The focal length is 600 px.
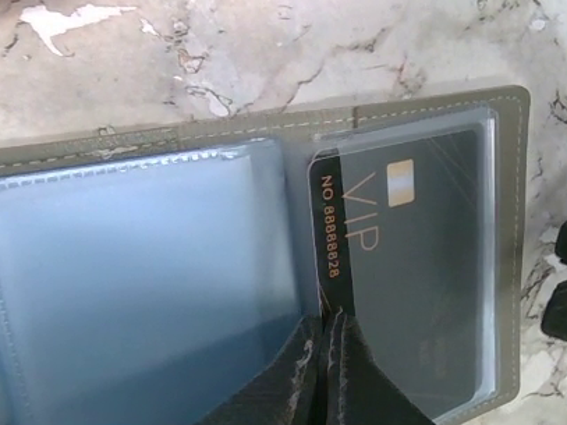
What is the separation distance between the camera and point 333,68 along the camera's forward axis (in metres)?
0.152

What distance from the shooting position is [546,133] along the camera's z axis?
0.607 ft

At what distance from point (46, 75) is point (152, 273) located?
0.146ft

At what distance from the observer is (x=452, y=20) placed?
0.538ft

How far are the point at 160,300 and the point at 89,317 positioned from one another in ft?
0.048

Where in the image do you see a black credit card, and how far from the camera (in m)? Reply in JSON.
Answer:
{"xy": [411, 266], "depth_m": 0.162}

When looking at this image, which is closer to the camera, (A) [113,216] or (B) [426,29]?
(A) [113,216]

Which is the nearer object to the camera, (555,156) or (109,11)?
(109,11)

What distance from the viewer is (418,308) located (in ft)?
0.543

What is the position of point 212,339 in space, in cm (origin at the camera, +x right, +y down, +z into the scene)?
(-1.6, 2.9, 14.0)

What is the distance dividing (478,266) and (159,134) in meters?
0.100

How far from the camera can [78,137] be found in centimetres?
13.2

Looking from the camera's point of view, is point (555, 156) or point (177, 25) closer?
point (177, 25)

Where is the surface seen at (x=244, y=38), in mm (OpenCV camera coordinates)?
(-8, -39, 142)

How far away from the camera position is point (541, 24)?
177 mm

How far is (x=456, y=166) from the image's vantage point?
0.547 ft

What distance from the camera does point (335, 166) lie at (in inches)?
5.63

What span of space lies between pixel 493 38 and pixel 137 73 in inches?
3.96
